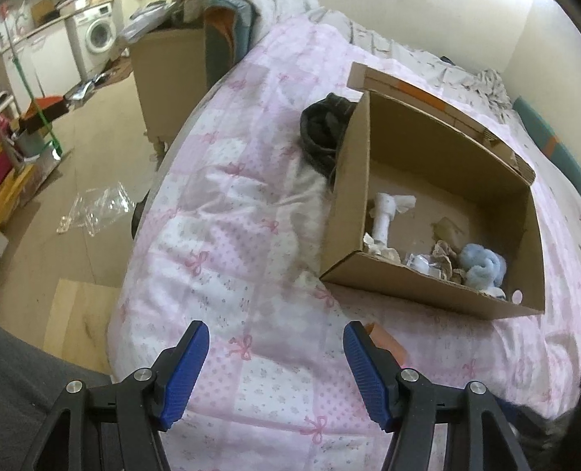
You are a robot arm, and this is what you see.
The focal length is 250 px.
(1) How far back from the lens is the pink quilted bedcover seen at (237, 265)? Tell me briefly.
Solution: About 9.1 in from the camera.
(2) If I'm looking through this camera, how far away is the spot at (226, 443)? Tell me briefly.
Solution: 5.1 in or so.
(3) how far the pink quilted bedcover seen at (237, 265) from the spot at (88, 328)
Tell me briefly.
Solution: Close to 20.5 in.
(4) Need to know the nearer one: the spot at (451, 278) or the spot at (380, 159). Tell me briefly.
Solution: The spot at (451, 278).
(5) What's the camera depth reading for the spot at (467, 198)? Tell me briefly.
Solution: Looks like 12.6 in.
